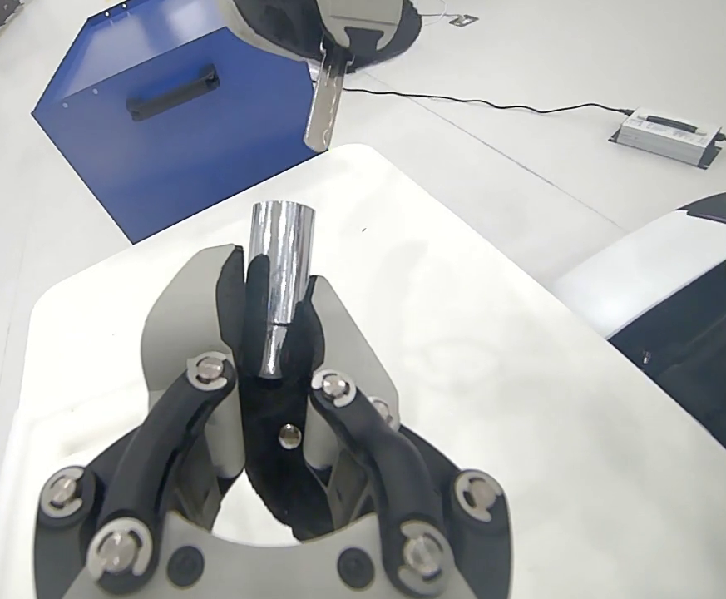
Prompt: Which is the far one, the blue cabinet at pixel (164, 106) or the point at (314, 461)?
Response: The blue cabinet at pixel (164, 106).

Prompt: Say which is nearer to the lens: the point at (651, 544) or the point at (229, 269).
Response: The point at (229, 269).

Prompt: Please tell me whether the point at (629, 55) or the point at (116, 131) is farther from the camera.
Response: The point at (629, 55).

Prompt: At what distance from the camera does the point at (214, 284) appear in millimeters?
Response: 102 mm.

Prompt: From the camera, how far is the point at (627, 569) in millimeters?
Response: 286 mm.

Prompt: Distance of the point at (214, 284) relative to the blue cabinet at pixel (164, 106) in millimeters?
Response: 552 mm.

